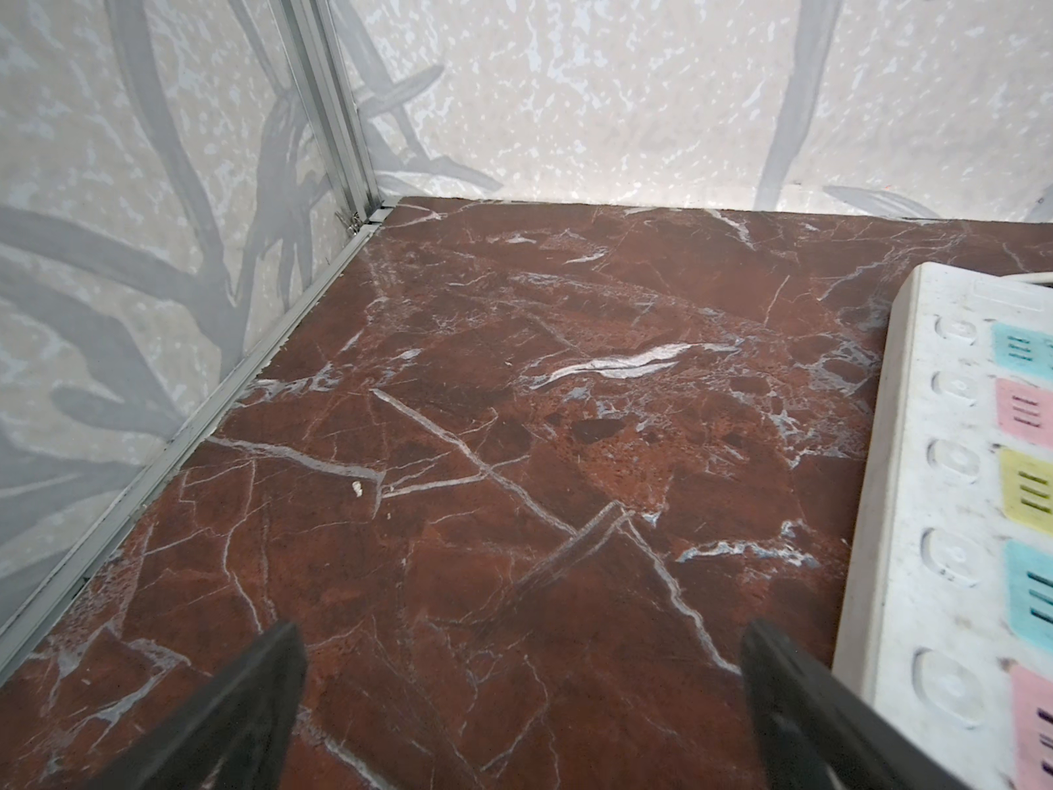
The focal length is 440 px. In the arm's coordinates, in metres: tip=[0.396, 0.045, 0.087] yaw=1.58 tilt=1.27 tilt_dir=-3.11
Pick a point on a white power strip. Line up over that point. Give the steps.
White power strip: pixel (1021, 520)
Where the gripper would land: (534, 734)
Gap right in the image: about 0.172 m
Gap up in the image: about 0.047 m
Image right, in the arm's axes = (cos(yaw), sin(yaw)) = (cos(1.58), sin(1.58)) = (-0.009, 1.000)
Image up, in the arm's axes = (-sin(yaw), cos(yaw)) = (-1.000, -0.009)
Move = gap right * image right + gap up * image up = 0.172 * (-0.009, 1.000) + 0.047 * (-1.000, -0.009) = (-0.049, 0.172) m
Goal = tip + move = (0.396, 0.045) + (-0.049, 0.172) = (0.347, 0.217) m
Length of the move = sqrt((-0.049)^2 + 0.172^2) = 0.179 m
Lined up to begin with (within 0.02 m)? 0.179 >= 0.02, so no
